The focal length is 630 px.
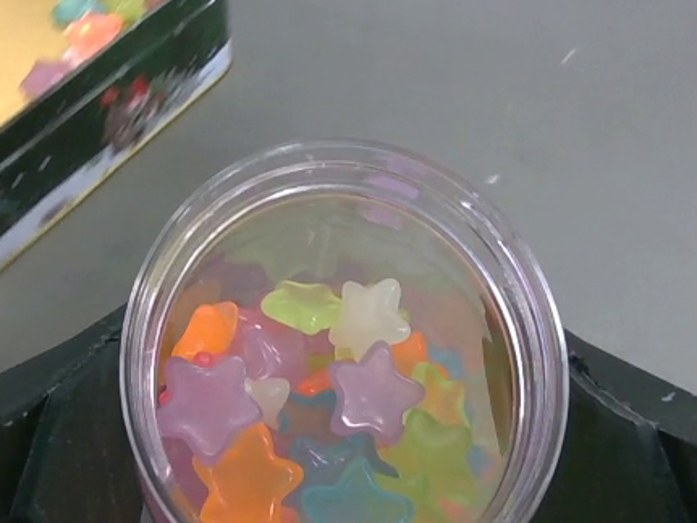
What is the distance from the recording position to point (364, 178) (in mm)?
112

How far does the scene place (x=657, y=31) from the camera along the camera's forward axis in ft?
0.96

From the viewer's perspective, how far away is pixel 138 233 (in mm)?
222

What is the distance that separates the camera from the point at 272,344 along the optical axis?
11.6 centimetres

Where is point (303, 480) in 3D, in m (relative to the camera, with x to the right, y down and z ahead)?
(-0.008, 0.038, 0.111)

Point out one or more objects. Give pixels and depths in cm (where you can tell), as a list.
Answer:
- candies (235, 475): 10.9 cm
- clear open jar (518, 324)

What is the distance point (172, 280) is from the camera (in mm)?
107

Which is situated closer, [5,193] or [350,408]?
[350,408]

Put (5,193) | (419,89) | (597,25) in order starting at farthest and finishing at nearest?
(597,25) → (419,89) → (5,193)

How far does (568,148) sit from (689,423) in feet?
0.68

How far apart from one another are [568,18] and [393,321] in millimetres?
232

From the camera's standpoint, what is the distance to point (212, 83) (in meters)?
0.25

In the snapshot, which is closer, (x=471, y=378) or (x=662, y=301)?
(x=471, y=378)

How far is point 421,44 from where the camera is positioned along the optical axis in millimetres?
272

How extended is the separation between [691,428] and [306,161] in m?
0.07

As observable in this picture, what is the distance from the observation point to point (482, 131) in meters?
0.26

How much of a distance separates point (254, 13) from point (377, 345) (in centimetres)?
20.0

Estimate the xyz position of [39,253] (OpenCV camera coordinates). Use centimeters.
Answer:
(-10.7, -0.3, 21.5)
